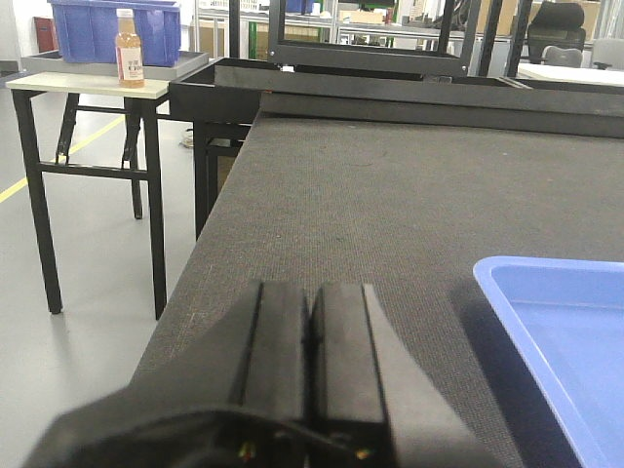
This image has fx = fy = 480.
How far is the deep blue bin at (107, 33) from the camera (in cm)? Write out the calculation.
Real size ≈ 33.0 cm
Endpoints: (57, 33), (180, 33)
Size in pixels = 180 - 57 = 123 px
Depth = focal length · real size / size in pixels = 480 · 33.0 / 123 = 128.8 cm
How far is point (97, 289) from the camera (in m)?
1.884
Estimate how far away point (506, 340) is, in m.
0.340
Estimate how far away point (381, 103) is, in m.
0.916
